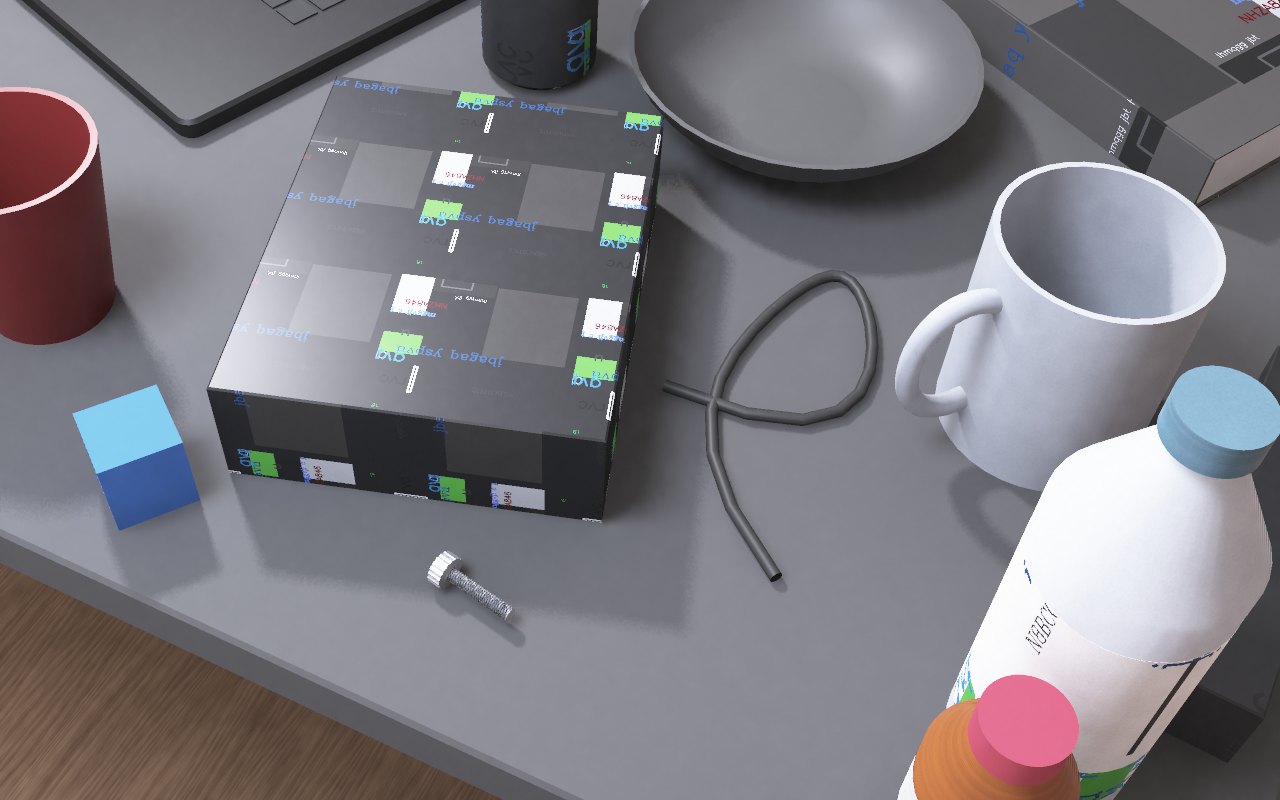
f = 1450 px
Depth-wise, the mug at 1050,350 or the spot at pixel 1151,172: which comes first?
The mug at 1050,350.
I'd like to know how much farther the box at 447,301 is than the bottle at 1137,571 from where the camera is.
0.180 metres.
please estimate depth for the spot at pixel 723,2
0.797 metres.
Measure the box at 447,301 to the mug at 1050,350, straight line.
0.242 metres.
What's nearer the camera in this picture, the spot at pixel 997,403 or the spot at pixel 1041,513?
The spot at pixel 1041,513.
The spot at pixel 162,469 or the spot at pixel 58,10, farther from camera?
The spot at pixel 58,10.
0.23 metres — is the spot at pixel 848,745 closer than that to the camera? Return a boolean.
False
